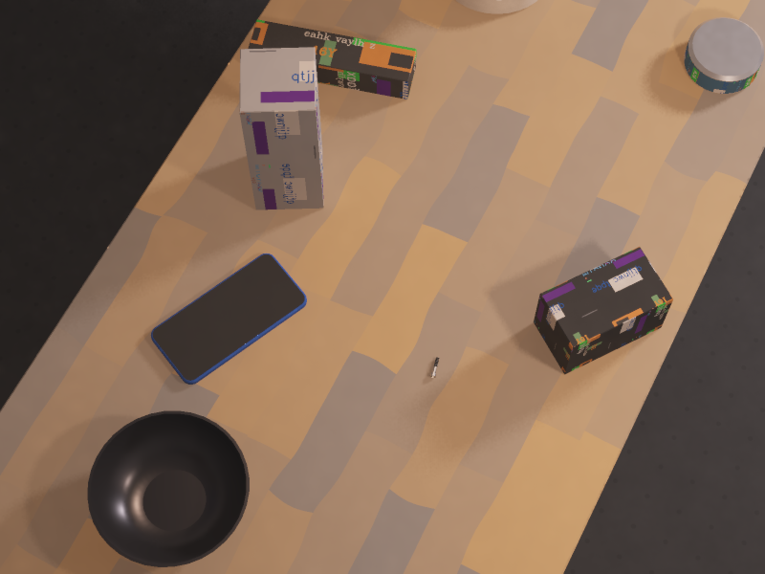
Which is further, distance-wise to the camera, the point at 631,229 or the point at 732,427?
the point at 732,427

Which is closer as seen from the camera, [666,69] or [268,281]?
[268,281]

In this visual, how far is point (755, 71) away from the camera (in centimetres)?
167.4

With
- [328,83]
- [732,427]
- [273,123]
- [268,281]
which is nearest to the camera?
[273,123]

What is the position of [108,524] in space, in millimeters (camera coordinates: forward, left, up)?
(1465, 267, -232)

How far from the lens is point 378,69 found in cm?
166.7

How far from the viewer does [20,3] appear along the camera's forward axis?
2.497 meters

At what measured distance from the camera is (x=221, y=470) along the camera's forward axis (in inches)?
59.16

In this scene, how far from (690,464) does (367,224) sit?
0.778 m

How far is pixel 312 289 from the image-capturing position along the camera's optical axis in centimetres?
159.9

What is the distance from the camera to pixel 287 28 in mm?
1689

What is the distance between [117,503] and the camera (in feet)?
4.881

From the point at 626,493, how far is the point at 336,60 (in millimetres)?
830

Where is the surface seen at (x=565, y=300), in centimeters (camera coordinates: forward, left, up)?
(151.1, -18.4, -1.4)

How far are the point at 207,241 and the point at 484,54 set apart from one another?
1.272ft

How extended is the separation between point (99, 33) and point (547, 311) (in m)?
1.227

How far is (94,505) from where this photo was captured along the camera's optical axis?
145.8 centimetres
